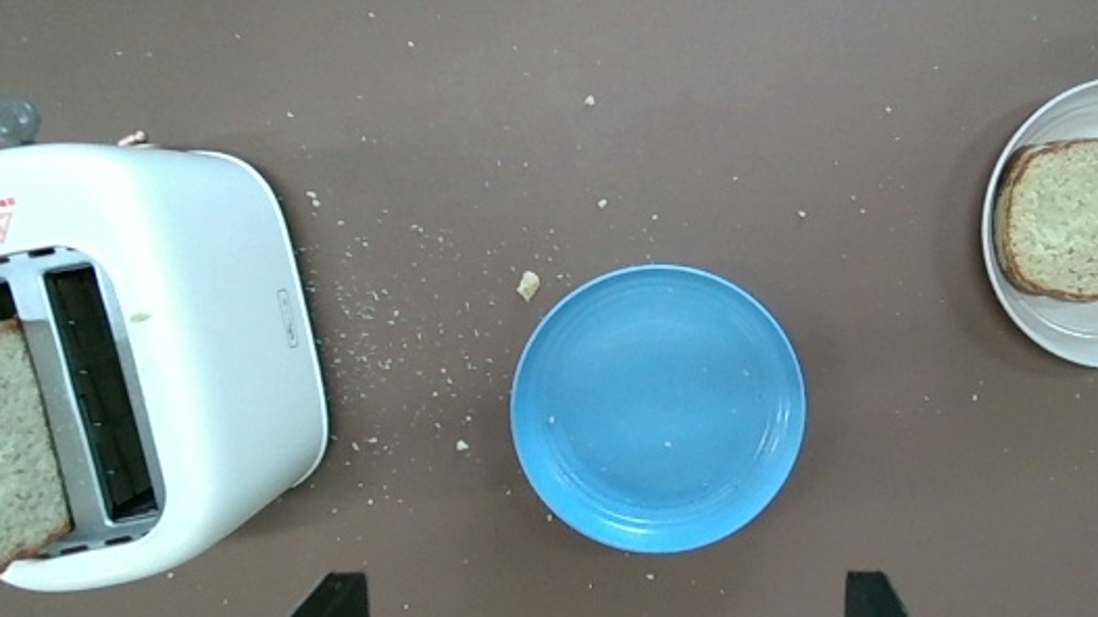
(1) Poking the white toaster so it moves toward the image's vertical centre line: right or left side?
a: left
b: right
Solution: a
(2) With the camera held level facing north, which way from centre lies the white toaster, east or west?
a: east
b: west
Solution: b
